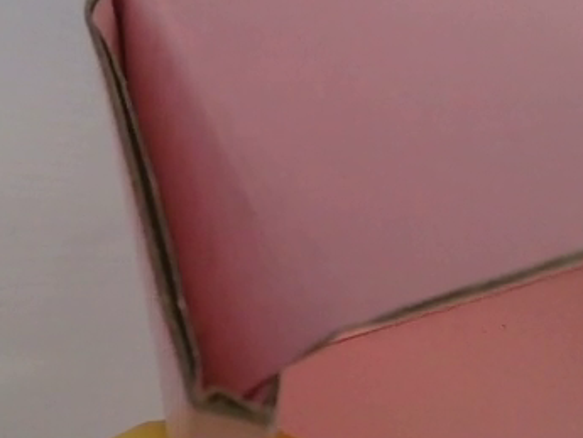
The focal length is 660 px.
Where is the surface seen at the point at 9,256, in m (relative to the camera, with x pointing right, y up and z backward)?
(-0.093, -0.012, -0.208)

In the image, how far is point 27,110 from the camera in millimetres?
228

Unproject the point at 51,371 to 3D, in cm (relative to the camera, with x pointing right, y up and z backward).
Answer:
(-7.6, -4.8, -20.1)

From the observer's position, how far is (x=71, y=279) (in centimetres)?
21.4

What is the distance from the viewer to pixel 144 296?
0.224m

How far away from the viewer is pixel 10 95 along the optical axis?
22.8 centimetres

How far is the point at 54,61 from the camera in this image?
0.240 m

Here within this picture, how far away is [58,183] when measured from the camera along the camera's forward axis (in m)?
0.224

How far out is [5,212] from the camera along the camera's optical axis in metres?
0.212

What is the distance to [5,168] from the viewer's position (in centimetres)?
21.8

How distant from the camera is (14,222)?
0.213 m

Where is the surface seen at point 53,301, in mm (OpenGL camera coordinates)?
(-78, -27, -209)

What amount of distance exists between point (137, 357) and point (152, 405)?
0.053ft
